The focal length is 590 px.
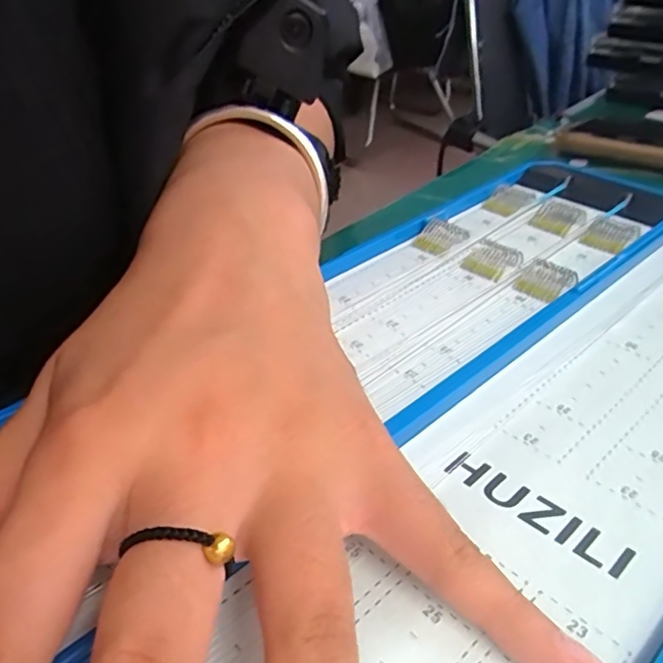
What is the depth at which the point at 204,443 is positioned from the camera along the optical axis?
0.386 ft

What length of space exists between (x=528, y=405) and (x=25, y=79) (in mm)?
182

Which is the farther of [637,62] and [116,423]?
[637,62]

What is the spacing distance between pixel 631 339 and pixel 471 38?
673 mm

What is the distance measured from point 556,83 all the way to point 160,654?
904 millimetres

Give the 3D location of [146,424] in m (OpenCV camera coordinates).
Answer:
(-0.037, 0.019, 0.118)

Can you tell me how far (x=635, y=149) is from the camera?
0.385m

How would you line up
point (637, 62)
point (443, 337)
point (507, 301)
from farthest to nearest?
1. point (637, 62)
2. point (507, 301)
3. point (443, 337)

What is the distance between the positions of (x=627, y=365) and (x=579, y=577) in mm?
99

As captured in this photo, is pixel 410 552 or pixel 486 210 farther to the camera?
pixel 486 210

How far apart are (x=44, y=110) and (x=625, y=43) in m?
0.471

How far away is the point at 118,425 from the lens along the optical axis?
11.7cm

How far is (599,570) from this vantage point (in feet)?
0.453

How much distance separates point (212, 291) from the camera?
0.515 ft

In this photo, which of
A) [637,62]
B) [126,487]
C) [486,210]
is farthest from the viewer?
[637,62]

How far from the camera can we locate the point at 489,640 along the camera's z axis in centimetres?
12.0

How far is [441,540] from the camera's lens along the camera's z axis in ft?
0.416

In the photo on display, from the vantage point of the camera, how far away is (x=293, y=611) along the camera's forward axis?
9.7 cm

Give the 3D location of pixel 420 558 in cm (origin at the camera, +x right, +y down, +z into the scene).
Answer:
(2.0, 5.2, 12.7)

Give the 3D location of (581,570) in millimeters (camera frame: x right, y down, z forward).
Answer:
(62, 60, 139)

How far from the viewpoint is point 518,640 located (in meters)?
0.115

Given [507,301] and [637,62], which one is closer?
[507,301]

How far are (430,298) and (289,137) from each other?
0.278ft
